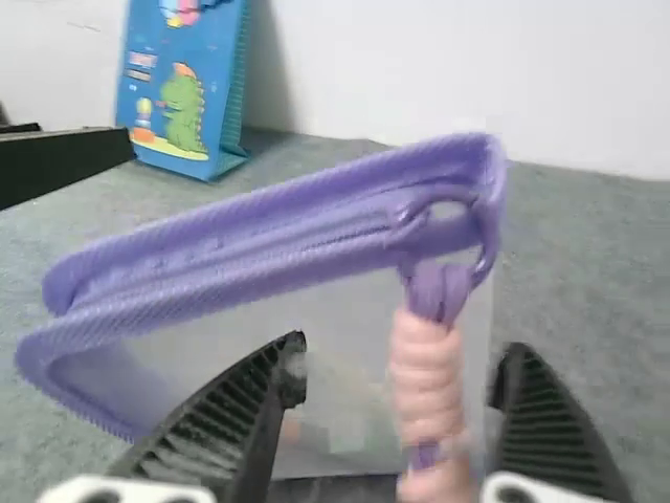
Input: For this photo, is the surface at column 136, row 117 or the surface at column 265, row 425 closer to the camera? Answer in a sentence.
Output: In the comparison between the surface at column 136, row 117 and the surface at column 265, row 425, the closer to the camera is the surface at column 265, row 425.
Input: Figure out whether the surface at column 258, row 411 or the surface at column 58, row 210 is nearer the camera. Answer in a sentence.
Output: From the camera's viewpoint, the closer of the surface at column 58, row 210 and the surface at column 258, row 411 is the surface at column 258, row 411.
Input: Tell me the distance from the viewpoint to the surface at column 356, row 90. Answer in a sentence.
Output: The surface at column 356, row 90 lies at roughly 55.5 cm from the camera.
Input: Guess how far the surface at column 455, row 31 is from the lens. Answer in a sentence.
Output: The surface at column 455, row 31 lies at roughly 46.1 cm from the camera.
